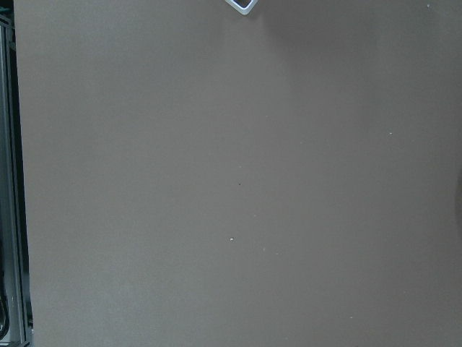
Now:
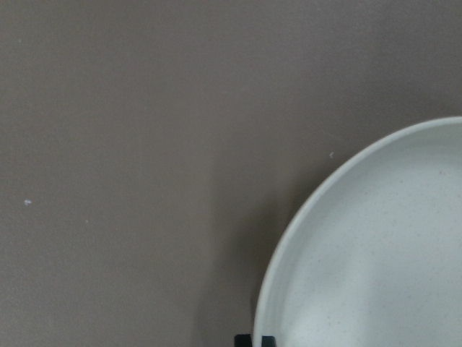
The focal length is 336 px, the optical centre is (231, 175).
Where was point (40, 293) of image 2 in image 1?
[388, 175]
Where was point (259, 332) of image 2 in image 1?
out of view
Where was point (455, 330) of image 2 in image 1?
out of view
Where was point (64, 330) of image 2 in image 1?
[397, 191]
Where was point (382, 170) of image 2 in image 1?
out of view
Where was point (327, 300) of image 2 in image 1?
out of view
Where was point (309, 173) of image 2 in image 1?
out of view
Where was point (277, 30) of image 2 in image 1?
out of view
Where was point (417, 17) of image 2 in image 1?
out of view
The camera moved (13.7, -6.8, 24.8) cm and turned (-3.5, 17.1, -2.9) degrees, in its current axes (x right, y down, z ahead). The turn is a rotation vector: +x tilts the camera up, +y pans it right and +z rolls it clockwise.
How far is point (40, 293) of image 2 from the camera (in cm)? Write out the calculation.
Match in image 1: (388, 175)
Lens distortion: small
Without the rotation = (388, 175) rotated by (3.5, -17.1, 2.9) degrees = (278, 160)
Shift in x = 278 - 40 = 238 px
Pixels from centre = 278 - 231 = 47 px
Depth = (focal length * move right - pixels from centre * move ahead) / shift = (336 * 13.7 - 47 * 24.8) / 238 = (4603.2 - 1165.6) / 238 = 3437.6 / 238 = 14.4 cm
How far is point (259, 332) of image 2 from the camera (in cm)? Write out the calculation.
Match in image 1: out of view, so can't triangulate
Depth: about 14.6 cm
